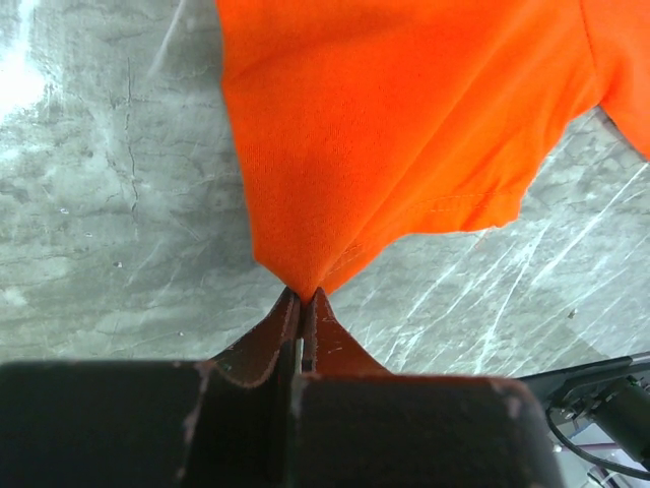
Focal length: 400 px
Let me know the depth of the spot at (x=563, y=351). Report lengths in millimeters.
349 millimeters.
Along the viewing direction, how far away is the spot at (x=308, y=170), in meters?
0.136 meters.
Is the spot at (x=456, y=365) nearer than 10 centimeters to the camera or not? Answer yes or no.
No.
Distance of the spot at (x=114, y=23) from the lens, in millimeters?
106 millimeters.
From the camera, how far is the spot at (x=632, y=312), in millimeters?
363 millimeters.
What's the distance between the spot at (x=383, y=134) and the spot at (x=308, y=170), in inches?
1.2 inches.
